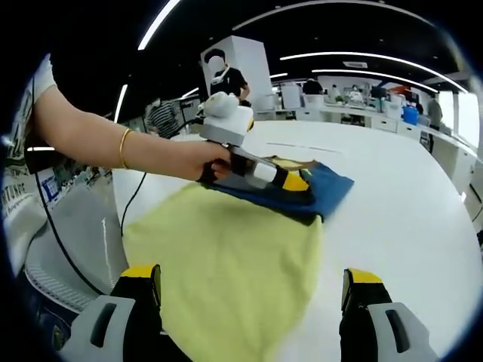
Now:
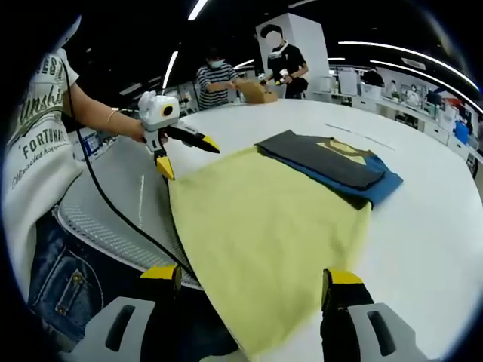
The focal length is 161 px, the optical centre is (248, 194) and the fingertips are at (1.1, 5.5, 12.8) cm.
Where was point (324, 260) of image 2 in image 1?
[278, 287]
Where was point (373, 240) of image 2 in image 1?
[330, 252]
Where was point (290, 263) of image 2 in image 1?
[244, 297]
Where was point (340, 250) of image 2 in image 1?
[294, 272]
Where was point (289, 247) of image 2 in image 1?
[240, 281]
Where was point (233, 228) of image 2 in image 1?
[184, 270]
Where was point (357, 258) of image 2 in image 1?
[314, 276]
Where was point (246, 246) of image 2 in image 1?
[199, 287]
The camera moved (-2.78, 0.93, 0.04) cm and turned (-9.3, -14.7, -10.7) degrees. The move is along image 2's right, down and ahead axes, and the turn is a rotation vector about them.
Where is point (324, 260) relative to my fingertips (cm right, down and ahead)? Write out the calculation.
Match in image 1: (278, 287)
Lens distortion: too large to triangulate
Depth ≈ 14.7 cm
Right of the camera ≈ 8.0 cm
Down from the camera ≈ 7.1 cm
Offset = (right, down, depth) − fingertips = (8.0, 7.1, 14.7) − (1.1, 5.5, 12.8) = (6.9, 1.6, 1.9) cm
Is that point where the fingertips would close? no
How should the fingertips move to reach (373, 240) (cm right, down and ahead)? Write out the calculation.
Match in image 1: (330, 252)
Lens distortion: too large to triangulate
Depth ≈ 15.2 cm
Right of the camera ≈ 15.9 cm
Down from the camera ≈ 5.9 cm
Offset = (right, down, depth) − fingertips = (15.9, 5.9, 15.2) − (1.1, 5.5, 12.8) = (14.8, 0.4, 2.4) cm
Is that point where the fingertips would close? no
